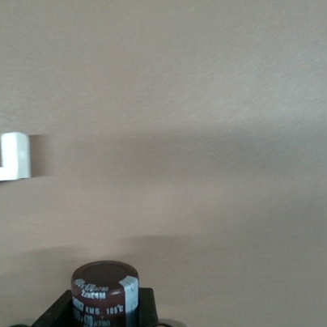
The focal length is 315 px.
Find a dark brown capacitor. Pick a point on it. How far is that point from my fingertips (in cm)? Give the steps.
Where the fingertips would meet: at (105, 316), depth ≈ 16.4 cm
Dark brown capacitor: at (104, 316), depth ≈ 12.4 cm
Forward = object depth - fingertip depth = 12.4 - 16.4 = -4.0 cm
Right of the fingertips ≈ 0.2 cm
Down from the fingertips ≈ -1.5 cm
Straight-line distance = sqrt(forward^2 + right^2 + down^2) = sqrt((-4.0)^2 + 0.2^2 + (-1.5)^2) = 4.3 cm
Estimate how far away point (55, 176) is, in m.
0.19
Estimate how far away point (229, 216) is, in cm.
20.4
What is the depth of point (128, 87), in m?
0.19
